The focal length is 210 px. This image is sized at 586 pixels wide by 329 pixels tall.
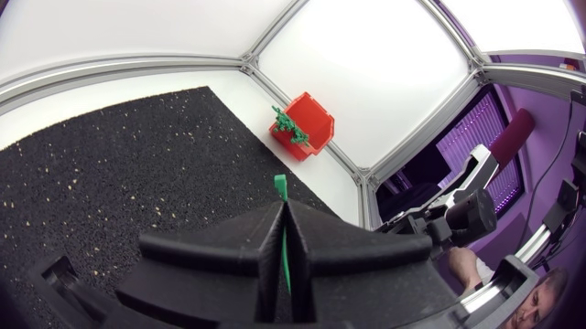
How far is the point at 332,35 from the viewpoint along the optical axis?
70.8cm

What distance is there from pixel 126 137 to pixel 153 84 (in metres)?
0.188

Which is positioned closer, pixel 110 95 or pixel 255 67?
pixel 110 95

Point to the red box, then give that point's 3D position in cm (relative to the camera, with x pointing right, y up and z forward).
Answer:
[307, 123], at (8.0, 8.9, 72.5)

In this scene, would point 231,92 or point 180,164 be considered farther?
point 231,92

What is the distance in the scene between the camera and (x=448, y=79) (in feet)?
2.031

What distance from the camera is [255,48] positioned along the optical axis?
2.542 feet

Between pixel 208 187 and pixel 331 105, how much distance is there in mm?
634

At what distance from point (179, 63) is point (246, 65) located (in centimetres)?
37.3

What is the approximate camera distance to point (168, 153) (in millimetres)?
282

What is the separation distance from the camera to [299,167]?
57.1 cm

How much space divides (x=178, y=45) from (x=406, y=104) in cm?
81.4

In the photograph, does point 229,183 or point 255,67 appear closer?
point 229,183

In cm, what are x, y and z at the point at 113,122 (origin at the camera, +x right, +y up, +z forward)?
(-25.8, 4.0, 23.2)

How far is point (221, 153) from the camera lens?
0.372 m

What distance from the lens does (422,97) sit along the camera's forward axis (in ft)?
2.237

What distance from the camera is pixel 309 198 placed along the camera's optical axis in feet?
1.557

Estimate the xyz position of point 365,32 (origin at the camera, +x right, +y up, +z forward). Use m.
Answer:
(0.314, 0.452, 0.667)
